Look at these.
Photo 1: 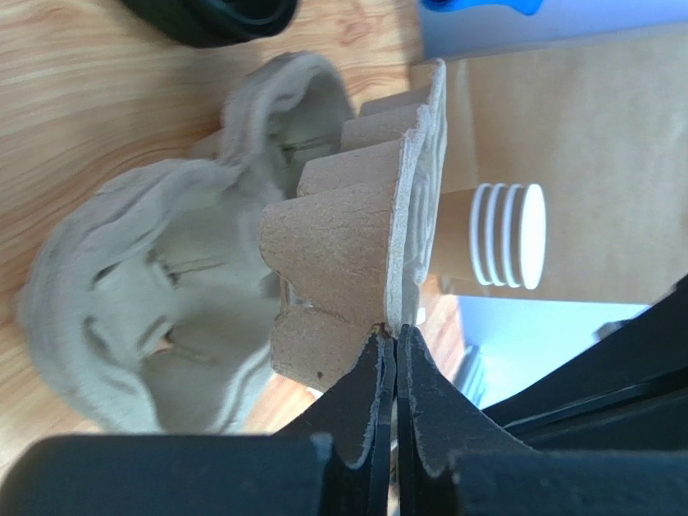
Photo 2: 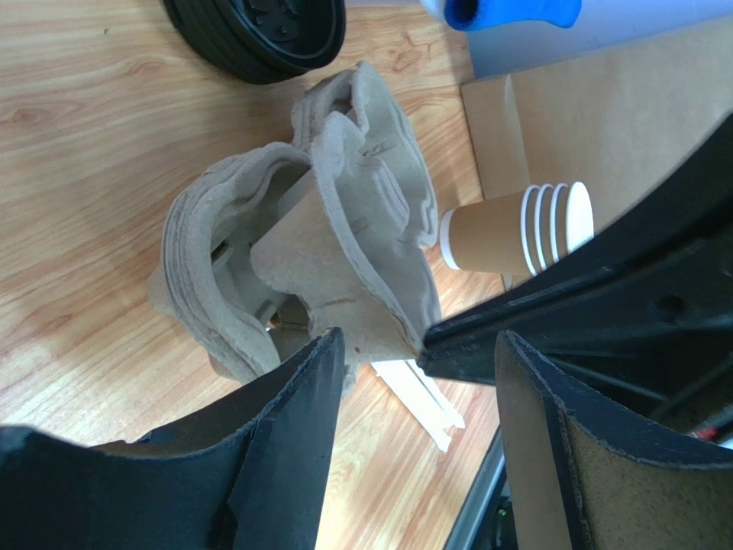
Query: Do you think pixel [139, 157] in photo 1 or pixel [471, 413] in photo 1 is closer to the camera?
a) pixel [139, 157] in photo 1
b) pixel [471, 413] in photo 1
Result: b
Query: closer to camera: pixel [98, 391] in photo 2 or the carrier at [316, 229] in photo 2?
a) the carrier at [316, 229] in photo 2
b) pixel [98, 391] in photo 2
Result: a
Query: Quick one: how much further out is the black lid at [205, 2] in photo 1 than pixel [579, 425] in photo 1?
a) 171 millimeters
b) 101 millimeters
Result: b
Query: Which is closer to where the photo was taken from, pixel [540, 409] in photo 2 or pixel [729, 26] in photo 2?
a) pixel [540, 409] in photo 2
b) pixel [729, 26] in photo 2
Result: a
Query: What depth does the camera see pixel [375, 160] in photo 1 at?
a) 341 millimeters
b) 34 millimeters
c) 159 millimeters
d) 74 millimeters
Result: c
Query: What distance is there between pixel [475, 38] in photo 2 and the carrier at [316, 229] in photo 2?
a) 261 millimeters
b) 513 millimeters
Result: b
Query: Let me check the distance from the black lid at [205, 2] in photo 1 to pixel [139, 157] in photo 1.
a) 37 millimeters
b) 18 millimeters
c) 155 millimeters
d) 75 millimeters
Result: d
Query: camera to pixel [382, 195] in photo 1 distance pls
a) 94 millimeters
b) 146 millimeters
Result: b
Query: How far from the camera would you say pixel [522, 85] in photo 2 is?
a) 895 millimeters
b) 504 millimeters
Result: b
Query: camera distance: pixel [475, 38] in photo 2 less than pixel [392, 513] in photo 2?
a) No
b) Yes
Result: a
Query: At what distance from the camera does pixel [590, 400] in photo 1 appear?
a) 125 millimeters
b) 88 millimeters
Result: a
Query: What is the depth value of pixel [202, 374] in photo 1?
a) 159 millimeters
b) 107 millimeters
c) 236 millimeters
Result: c
